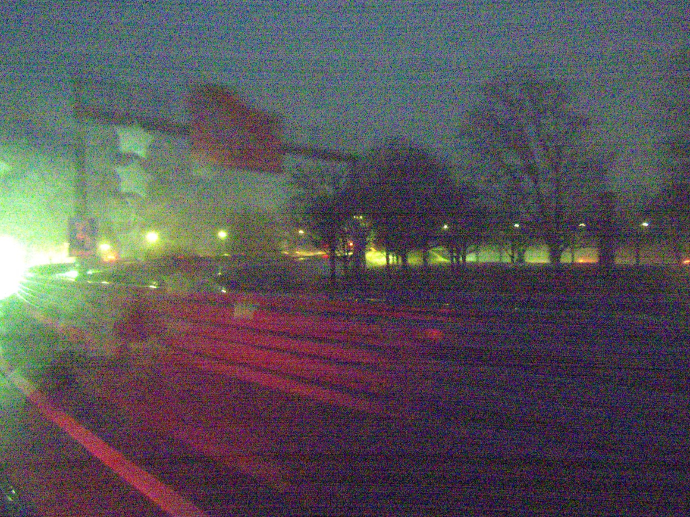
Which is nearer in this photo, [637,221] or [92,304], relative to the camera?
[92,304]

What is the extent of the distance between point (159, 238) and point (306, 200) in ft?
77.4

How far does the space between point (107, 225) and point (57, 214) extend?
137 centimetres

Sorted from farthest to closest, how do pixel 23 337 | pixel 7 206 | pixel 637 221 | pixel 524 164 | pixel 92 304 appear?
pixel 524 164 → pixel 637 221 → pixel 7 206 → pixel 23 337 → pixel 92 304

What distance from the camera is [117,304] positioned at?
5601 millimetres

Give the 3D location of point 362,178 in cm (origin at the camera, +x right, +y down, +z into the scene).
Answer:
(156, -727, 4012)

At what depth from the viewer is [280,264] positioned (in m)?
69.9

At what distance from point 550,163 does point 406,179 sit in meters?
17.6

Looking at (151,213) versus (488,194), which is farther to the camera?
(488,194)

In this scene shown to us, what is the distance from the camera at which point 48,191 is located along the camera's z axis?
503 inches

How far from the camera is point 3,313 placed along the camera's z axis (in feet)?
42.2

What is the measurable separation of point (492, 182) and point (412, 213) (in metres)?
9.07

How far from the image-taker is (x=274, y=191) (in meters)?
17.8

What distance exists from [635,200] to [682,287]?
1367 centimetres

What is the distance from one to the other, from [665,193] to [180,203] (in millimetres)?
23046

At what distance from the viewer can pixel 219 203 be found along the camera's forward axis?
16.5 metres

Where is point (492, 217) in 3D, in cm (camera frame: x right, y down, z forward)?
(1275, -341, 3761)

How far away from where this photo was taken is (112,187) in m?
13.5

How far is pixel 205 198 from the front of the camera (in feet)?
53.0

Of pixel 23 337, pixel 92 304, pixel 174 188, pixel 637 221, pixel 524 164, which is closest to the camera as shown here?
pixel 92 304

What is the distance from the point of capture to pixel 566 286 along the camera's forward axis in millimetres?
38053

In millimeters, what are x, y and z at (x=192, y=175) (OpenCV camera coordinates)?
(-5694, -2993, 15889)

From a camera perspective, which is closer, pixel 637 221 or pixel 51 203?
pixel 51 203
